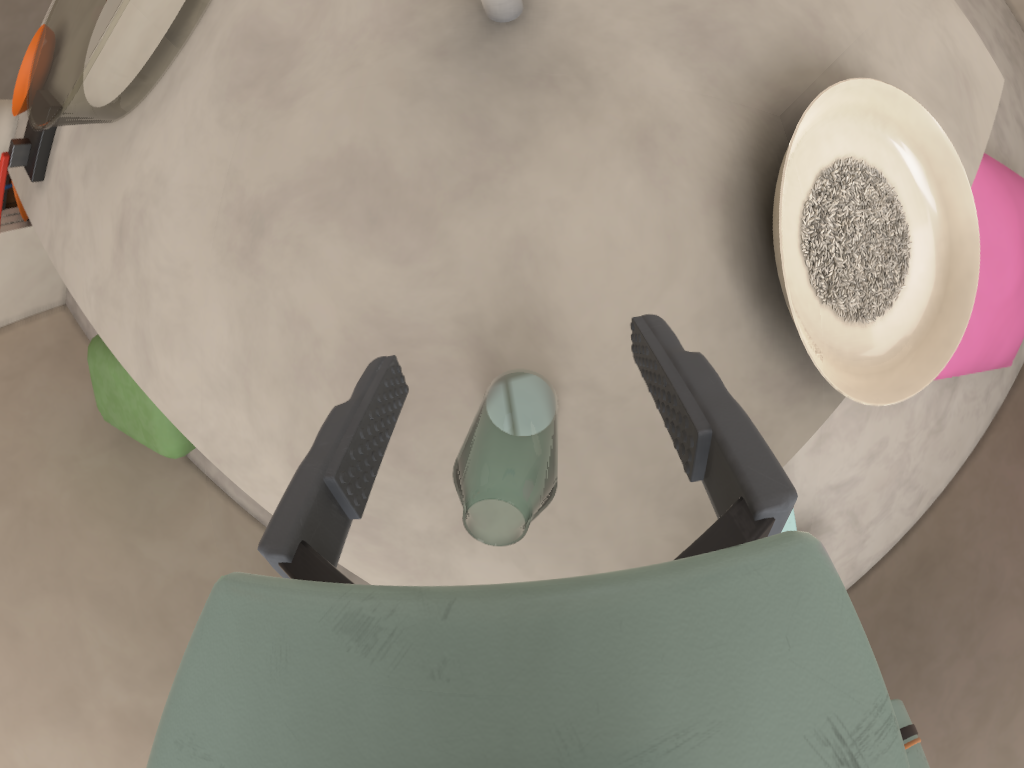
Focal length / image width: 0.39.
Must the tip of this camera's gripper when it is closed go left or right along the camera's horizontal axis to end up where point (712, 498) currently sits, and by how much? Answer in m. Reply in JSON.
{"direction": "right", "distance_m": 0.044}

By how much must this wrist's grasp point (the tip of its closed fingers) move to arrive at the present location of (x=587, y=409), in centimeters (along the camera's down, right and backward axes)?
(3.3, 6.6, -21.3)

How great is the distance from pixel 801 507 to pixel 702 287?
1.207 m

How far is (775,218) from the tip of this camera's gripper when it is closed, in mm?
236

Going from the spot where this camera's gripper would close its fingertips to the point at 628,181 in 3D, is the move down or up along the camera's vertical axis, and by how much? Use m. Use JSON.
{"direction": "up", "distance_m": 0.150}

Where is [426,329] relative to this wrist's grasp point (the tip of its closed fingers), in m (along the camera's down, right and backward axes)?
(-0.037, -0.075, -0.203)

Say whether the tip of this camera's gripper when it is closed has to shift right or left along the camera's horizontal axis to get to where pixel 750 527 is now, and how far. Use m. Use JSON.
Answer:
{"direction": "right", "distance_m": 0.040}

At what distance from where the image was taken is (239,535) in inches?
47.87

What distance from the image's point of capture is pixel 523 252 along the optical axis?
1.002 ft

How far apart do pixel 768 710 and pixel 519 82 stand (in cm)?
35.7

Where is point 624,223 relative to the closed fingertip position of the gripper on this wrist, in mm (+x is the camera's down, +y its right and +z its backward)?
(-117, 88, -153)

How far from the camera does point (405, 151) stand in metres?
0.283

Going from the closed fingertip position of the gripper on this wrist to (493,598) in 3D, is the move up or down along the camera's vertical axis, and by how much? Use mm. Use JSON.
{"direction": "down", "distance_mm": 33}

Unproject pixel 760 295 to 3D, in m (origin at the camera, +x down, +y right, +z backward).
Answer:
(-0.077, 0.216, -0.292)

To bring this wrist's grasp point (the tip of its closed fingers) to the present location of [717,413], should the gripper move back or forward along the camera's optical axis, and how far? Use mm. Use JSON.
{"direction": "back", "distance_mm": 57}

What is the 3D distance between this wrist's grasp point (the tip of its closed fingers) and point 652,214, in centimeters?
22.3

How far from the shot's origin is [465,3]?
8.92 inches

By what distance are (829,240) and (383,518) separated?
1.767 ft

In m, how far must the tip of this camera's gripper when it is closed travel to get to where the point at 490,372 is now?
0.212

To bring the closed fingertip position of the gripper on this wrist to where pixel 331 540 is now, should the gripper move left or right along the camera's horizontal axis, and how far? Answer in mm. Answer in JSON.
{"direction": "left", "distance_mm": 44}
